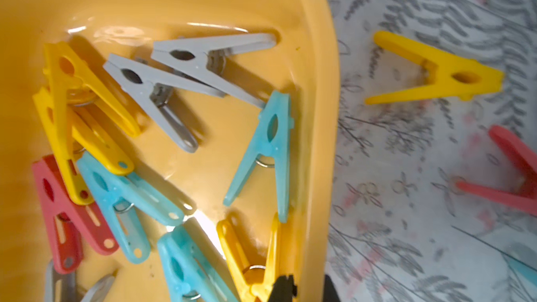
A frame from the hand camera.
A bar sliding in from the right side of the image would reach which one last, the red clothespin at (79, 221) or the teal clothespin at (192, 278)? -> The red clothespin.
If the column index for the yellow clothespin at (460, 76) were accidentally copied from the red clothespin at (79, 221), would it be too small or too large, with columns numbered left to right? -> Too small.
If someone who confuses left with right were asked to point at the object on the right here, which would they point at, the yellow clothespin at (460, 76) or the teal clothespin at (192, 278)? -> The teal clothespin.
